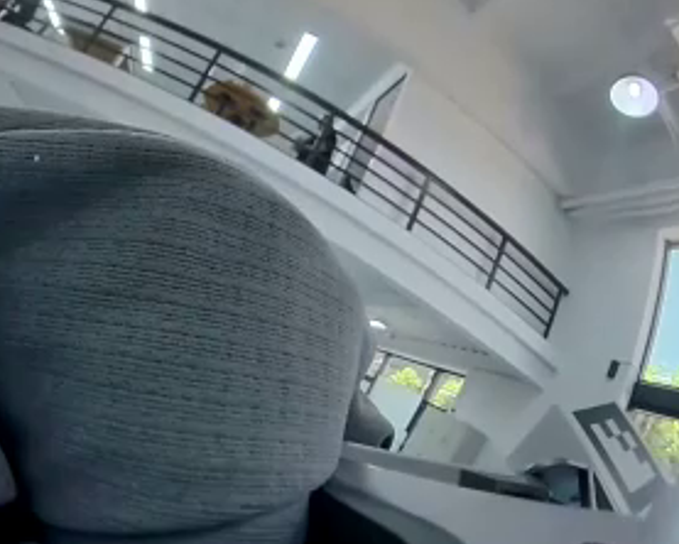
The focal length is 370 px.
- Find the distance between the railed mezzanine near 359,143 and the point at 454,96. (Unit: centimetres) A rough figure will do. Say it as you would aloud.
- one hundred seventy-eight centimetres
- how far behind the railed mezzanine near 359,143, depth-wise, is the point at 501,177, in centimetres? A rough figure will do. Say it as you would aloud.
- one hundred one centimetres
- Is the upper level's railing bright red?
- No, it's black.
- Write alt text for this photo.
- A tilted view of a bright white room, with a large grey ribbed fabric surface in front of an upper level.
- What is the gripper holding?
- No gripper is clearly visible, so I can't tell.
